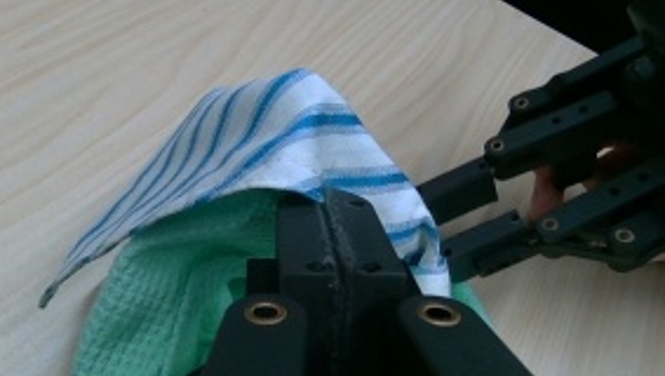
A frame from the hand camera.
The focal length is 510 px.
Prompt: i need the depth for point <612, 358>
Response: About 23.4 cm.

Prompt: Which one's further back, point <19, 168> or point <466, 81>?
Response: Point <466, 81>.

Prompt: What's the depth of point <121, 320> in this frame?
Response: About 15.8 cm.

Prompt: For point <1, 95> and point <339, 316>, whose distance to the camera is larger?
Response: Point <1, 95>.

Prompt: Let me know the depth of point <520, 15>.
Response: About 41.6 cm.

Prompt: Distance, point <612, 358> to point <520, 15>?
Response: About 27.8 cm.

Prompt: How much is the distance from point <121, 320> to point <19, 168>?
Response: About 8.8 cm.

